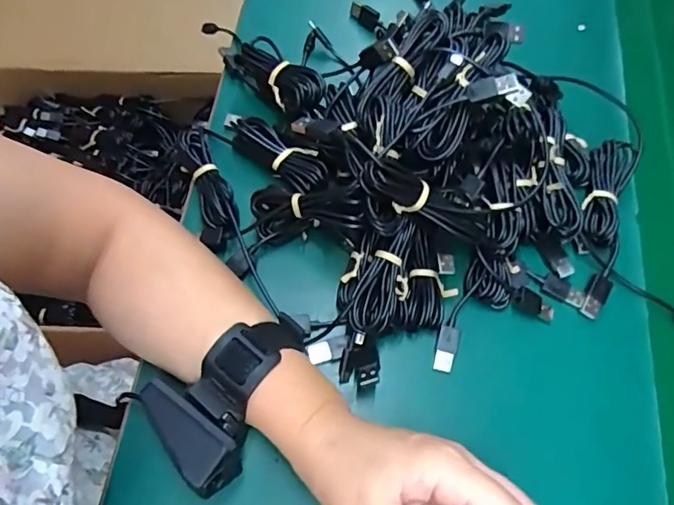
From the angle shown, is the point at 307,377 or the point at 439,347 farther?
the point at 439,347

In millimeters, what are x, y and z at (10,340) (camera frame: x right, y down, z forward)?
(-149, 40, 240)

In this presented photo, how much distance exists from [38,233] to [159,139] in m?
0.530

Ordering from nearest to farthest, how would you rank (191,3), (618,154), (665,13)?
(618,154) < (665,13) < (191,3)

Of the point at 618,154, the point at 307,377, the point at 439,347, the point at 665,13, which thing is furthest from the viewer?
the point at 665,13

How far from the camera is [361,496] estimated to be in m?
0.242

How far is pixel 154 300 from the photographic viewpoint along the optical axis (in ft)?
1.026

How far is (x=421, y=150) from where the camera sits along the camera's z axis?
0.347 metres

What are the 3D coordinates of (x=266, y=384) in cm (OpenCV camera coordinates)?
(-3.8, 7.2, 28.6)

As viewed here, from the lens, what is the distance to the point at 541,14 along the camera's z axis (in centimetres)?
66.9

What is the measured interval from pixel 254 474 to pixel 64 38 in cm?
93.5

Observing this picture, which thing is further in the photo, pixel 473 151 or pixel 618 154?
pixel 618 154

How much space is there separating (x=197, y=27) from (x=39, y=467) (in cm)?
81.3

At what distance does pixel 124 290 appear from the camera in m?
0.315

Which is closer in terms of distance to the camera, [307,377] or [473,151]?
[307,377]

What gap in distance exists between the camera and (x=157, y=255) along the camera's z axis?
1.047 ft

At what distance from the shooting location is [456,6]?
1.245 feet

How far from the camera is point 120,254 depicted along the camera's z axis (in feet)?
1.036

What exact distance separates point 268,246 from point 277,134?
86 millimetres

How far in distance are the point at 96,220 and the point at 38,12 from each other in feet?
2.793

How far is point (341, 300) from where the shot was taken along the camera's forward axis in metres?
0.357

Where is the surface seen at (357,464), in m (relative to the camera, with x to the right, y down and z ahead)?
(0.010, 0.101, 0.251)

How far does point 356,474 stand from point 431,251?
17.5cm
